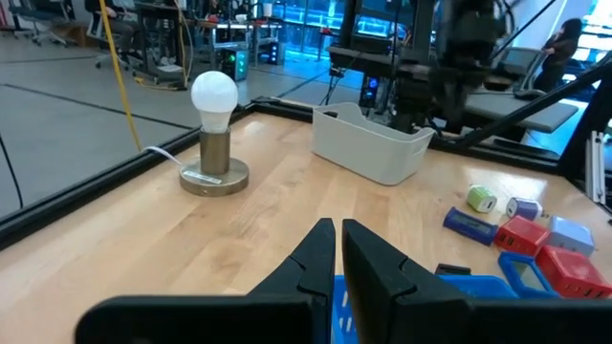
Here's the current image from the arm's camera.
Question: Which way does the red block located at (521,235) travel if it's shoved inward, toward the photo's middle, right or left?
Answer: left

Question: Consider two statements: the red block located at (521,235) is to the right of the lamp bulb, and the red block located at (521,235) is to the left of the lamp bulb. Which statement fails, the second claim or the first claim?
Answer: the second claim

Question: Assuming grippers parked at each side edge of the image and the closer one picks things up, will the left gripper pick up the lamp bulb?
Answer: yes

